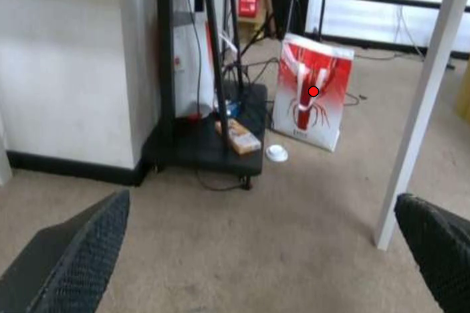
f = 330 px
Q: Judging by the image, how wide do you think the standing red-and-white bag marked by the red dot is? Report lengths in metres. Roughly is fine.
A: 0.3
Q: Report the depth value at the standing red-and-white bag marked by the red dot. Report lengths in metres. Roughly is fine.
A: 1.3
